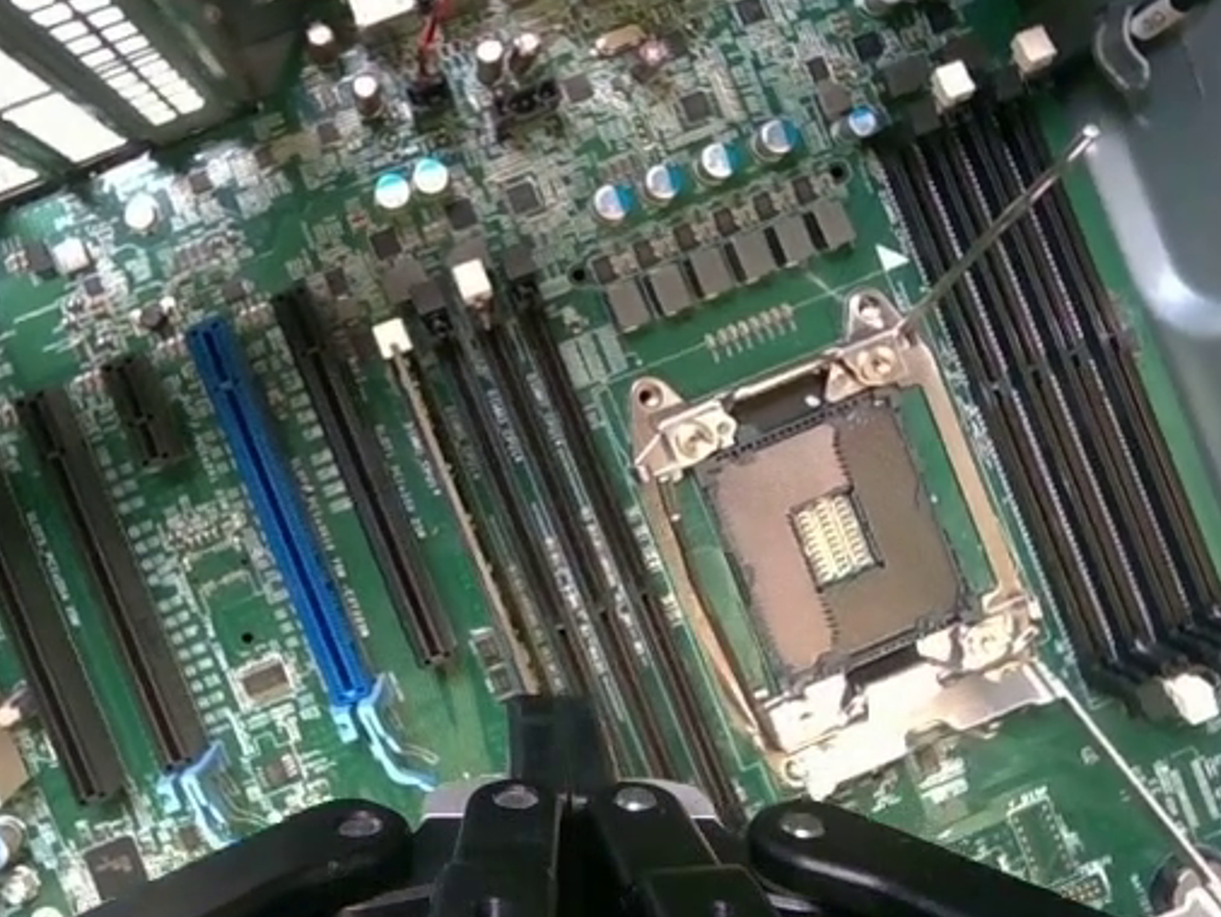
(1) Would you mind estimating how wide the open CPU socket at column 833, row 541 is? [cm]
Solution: My estimate is 7.9 cm.
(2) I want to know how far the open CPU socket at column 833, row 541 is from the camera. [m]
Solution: Its depth is about 0.224 m.
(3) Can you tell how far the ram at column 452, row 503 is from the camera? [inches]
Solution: Around 8.6 in.
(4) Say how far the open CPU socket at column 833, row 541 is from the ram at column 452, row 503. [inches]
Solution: My estimate is 3.6 in.
